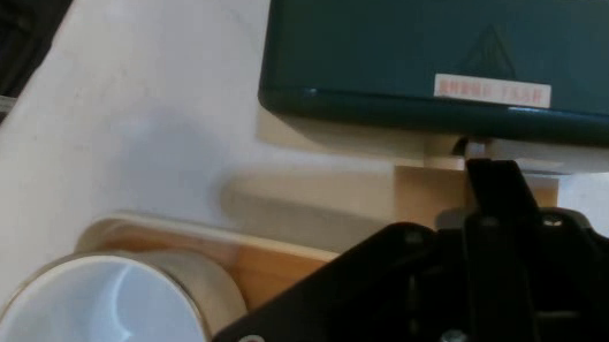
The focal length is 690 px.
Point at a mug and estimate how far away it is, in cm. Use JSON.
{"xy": [152, 302], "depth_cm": 33.5}
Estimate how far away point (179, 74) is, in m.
0.35
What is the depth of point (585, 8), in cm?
18.6
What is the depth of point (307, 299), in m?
0.11
